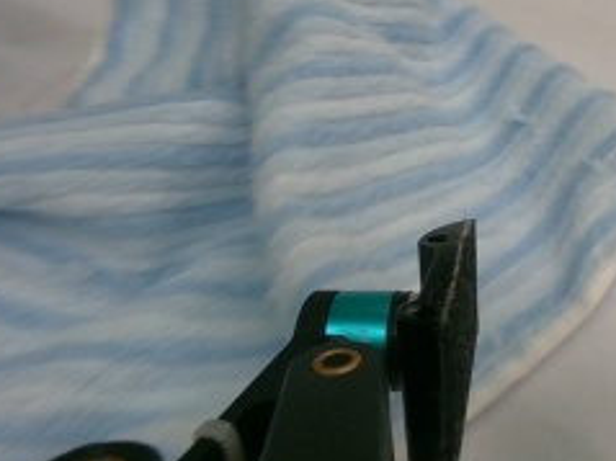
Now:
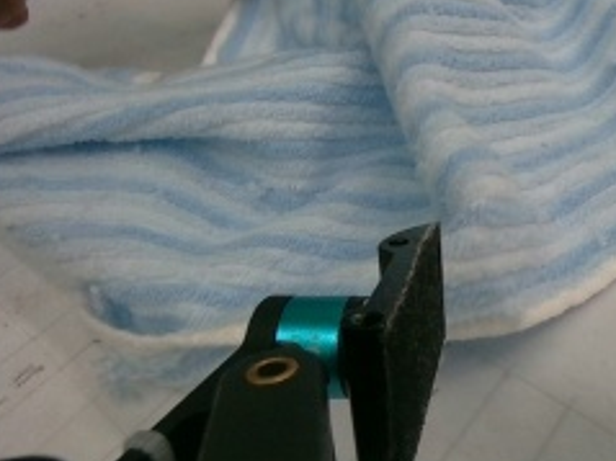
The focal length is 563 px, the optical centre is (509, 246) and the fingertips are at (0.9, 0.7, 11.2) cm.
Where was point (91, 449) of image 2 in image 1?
out of view
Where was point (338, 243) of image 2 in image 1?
[181, 346]
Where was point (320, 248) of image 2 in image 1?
[155, 354]
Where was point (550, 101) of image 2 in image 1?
[442, 167]
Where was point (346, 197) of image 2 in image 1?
[195, 287]
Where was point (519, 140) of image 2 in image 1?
[403, 220]
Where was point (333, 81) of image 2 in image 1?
[188, 140]
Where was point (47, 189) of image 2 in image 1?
out of view
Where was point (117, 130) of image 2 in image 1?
out of view
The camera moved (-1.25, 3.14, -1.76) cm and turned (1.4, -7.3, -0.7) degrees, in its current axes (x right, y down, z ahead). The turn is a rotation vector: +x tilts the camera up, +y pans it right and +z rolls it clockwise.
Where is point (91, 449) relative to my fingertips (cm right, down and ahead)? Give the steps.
In image 1: out of view, so can't triangulate
Depth by eye ~ 15.0 cm
Right of the camera ~ -11.3 cm
Down from the camera ~ 5.5 cm
From the fingertips = (right, down, depth) - fingertips = (-11.3, 5.5, 15.0) - (0.9, 0.7, 11.2) = (-12.2, 4.8, 3.8) cm
Between the fingers? no
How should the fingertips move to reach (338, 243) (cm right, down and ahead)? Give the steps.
In image 1: (181, 346)
Lens distortion: small
Without the rotation = (181, 346) rotated by (-1.4, 7.3, 0.7) degrees = (269, 350)
Disparity in y = 350 - 243 = 107 px
Pixels from centre = 350 - 246 = 104 px
Depth = (focal length * move down - pixels from centre * move ahead) / disparity = (563 * 3.14 - 104 * (-1.76)) / 107 = (1767.82 - (-183.04)) / 107 = 1950.86 / 107 = 18.2 cm
Right of the camera = (x - centre x) * depth / focal length = (338 - 509) * 18.2 / 563 = -5.5 cm
Down from the camera = (y - centre y) * depth / focal length = (243 - 246) * 18.2 / 563 = -0.1 cm
From the fingertips = (right, down, depth) - fingertips = (-5.5, -0.1, 18.2) - (0.9, 0.7, 11.2) = (-6.4, -0.8, 7.0) cm
Between the fingers? no
